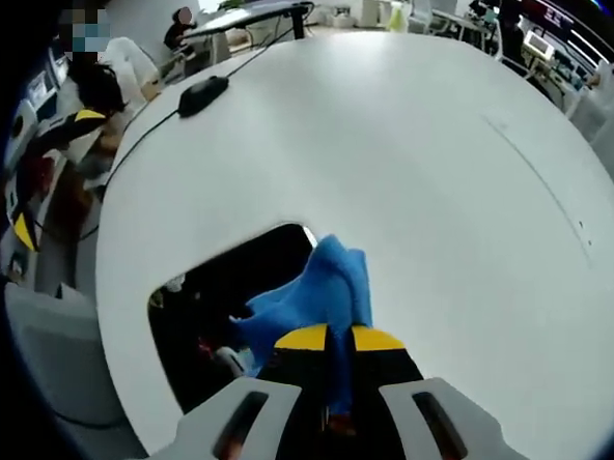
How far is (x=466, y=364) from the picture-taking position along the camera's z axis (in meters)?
0.102

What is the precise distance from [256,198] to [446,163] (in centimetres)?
18.4

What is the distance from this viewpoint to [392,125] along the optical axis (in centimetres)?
20.7

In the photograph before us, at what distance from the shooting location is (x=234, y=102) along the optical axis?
26.8 cm

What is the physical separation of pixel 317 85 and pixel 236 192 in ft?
0.659

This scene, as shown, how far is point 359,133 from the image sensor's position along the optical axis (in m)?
0.206

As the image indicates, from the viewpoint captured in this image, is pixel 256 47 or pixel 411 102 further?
pixel 256 47

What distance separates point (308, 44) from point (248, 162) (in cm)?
41.2

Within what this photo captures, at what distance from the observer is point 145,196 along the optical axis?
209 mm

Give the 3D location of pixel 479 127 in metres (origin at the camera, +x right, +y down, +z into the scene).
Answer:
(0.226, -0.138, 0.201)

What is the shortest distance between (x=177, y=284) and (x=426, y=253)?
19.6 centimetres

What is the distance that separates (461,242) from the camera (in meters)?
0.142

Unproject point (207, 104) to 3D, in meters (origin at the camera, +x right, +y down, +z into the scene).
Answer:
(-0.161, -0.196, 0.279)

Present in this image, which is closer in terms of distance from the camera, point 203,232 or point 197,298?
point 197,298

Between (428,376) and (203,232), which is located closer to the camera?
(428,376)

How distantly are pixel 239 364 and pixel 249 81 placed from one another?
38.5 centimetres

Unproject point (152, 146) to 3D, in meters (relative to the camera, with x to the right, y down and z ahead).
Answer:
(-0.240, -0.125, 0.257)

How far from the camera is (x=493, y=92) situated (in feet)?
0.825

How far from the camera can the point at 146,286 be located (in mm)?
159

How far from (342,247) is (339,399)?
90mm

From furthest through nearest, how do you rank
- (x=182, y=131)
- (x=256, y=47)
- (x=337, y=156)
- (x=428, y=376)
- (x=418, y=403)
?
(x=256, y=47) → (x=182, y=131) → (x=337, y=156) → (x=428, y=376) → (x=418, y=403)

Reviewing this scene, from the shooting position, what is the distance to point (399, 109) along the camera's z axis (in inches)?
8.71

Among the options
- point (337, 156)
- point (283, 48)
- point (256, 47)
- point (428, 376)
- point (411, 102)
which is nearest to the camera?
point (428, 376)
